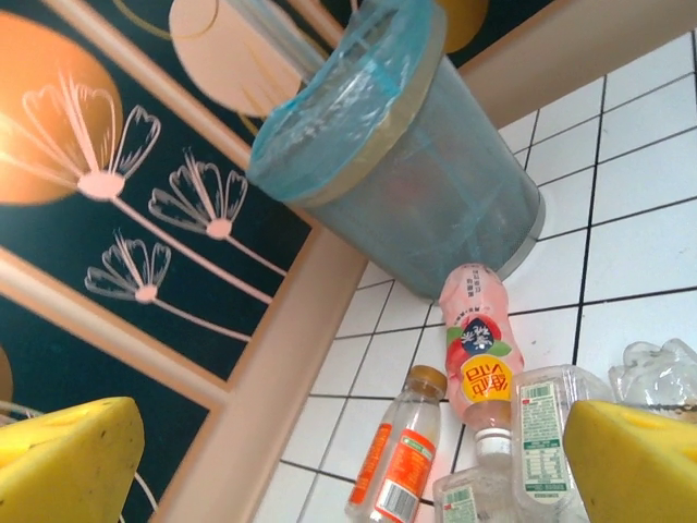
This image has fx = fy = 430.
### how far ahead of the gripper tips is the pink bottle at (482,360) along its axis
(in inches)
9

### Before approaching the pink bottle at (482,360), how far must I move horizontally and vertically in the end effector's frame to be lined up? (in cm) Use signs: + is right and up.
(+11, -16)

